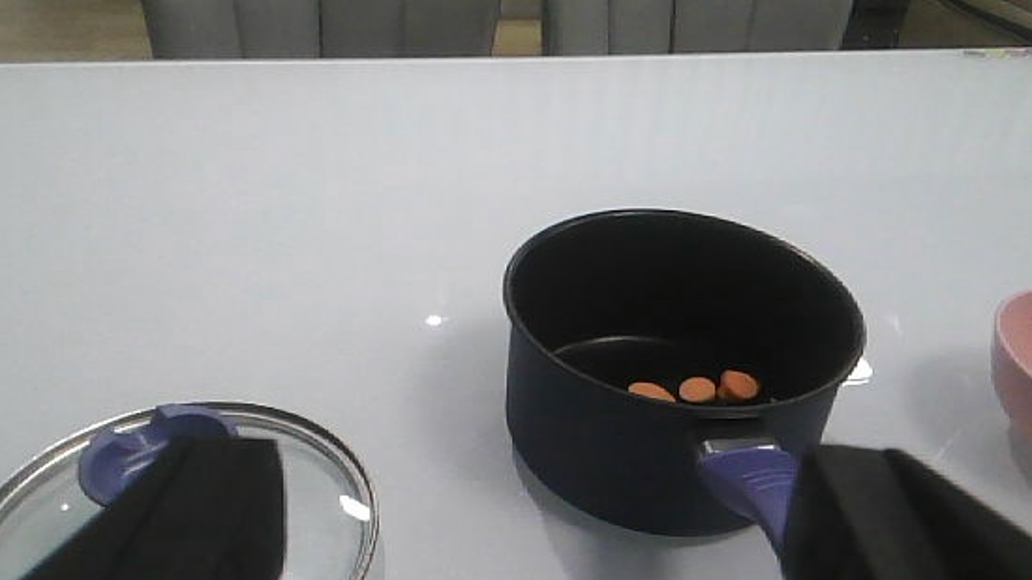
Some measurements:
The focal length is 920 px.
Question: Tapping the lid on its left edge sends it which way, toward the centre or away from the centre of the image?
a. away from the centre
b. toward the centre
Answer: b

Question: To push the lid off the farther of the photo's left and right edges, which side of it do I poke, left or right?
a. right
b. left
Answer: b

